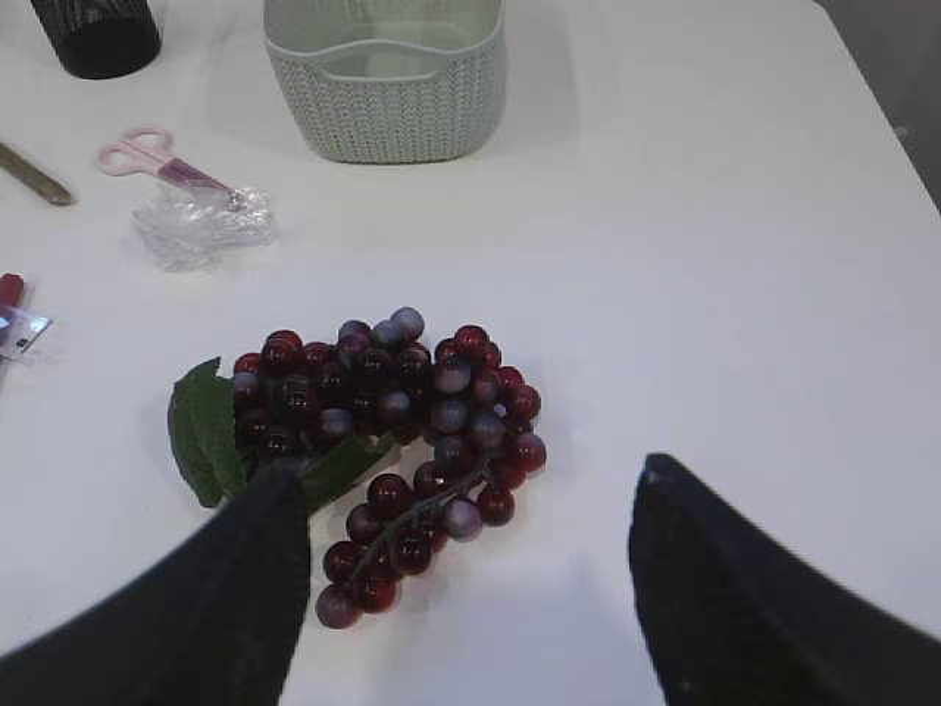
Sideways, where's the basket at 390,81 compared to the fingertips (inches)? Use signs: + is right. -1.5
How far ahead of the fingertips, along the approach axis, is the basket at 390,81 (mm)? 363
